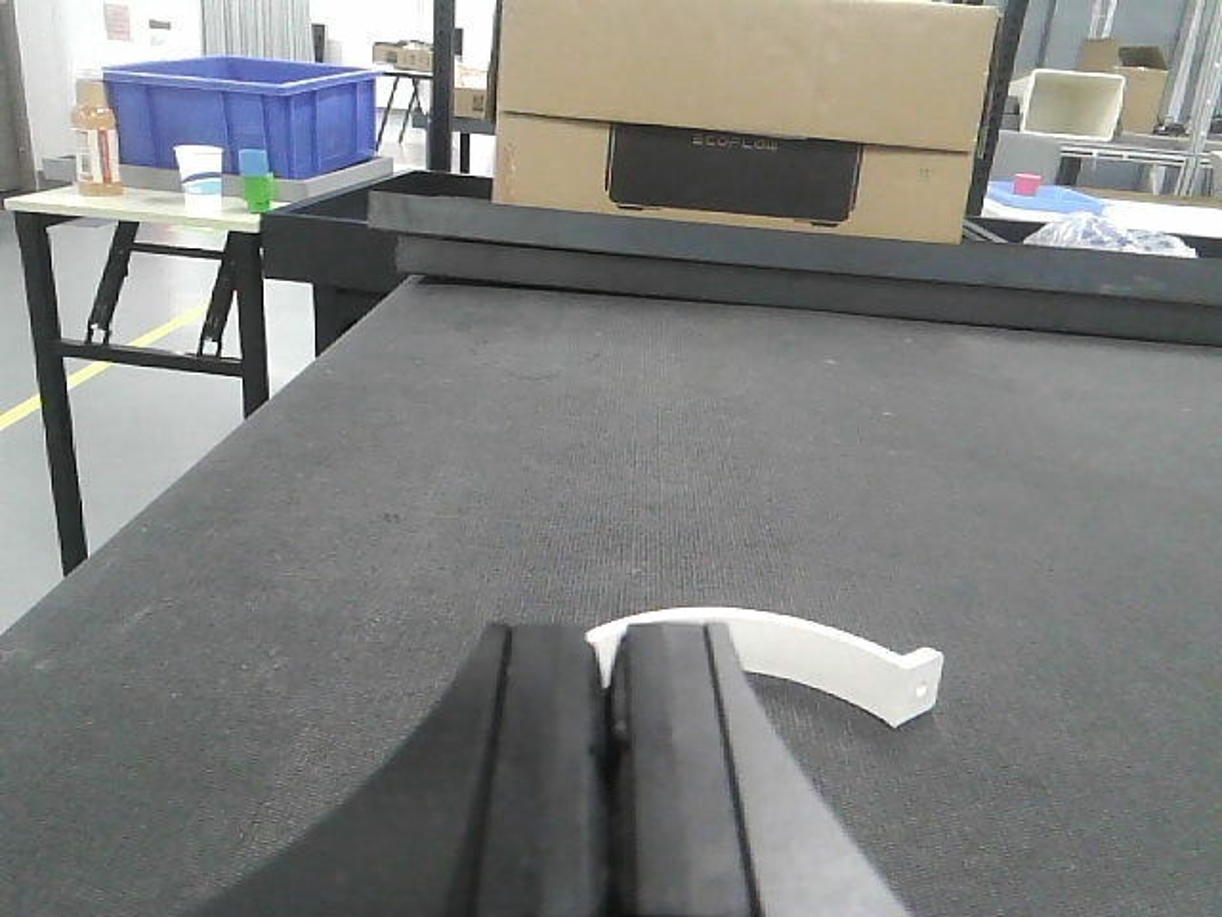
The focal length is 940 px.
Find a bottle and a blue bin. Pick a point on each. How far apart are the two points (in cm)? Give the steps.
Bottle: pixel (96, 123), depth ~ 135.3 cm
Blue bin: pixel (308, 113), depth ~ 150.5 cm
Difference across the image ~ 26.3 cm
Depth difference = 150.5 - 135.3 = 15.2 cm
Distance = sqrt(difference across the image**2 + depth difference**2) = sqrt(26.3**2 + 15.2**2) = 30.4 cm
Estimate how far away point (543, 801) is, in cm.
7.8
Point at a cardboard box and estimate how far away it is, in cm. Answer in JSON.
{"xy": [625, 115], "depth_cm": 90.4}
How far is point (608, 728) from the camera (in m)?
0.090
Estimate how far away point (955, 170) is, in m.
0.914
